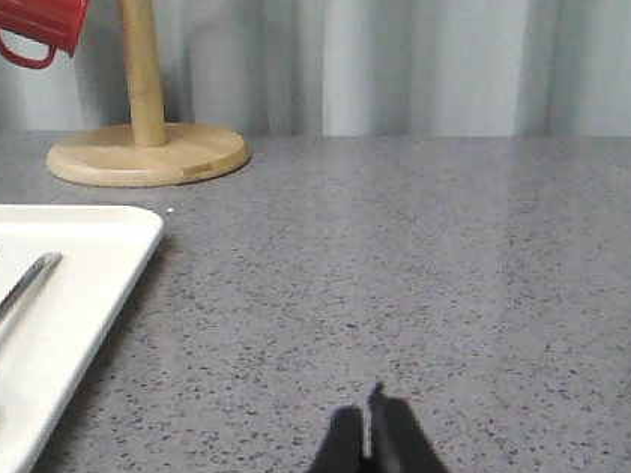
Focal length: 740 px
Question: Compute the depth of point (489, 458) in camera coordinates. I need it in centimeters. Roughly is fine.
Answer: Approx. 25 cm.

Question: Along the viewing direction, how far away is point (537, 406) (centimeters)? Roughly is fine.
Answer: Approx. 28 cm.

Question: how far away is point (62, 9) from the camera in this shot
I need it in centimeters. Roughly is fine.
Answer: Approx. 50 cm.

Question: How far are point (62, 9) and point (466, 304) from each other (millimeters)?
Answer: Approx. 330 mm.

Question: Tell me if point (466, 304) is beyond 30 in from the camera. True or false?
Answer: False.

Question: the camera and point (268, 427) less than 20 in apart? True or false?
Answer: True.

